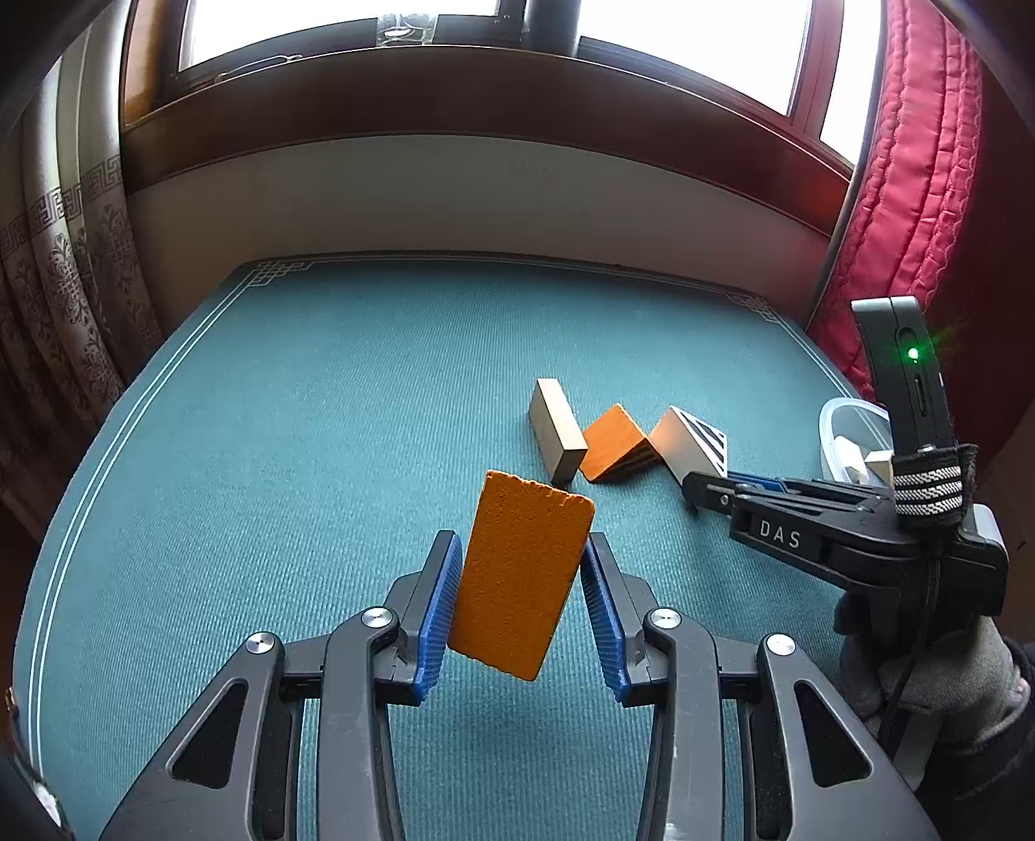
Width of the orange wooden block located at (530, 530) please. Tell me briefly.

2.9 centimeters wide.

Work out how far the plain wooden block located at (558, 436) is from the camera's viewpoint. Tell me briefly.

20.9 centimeters.

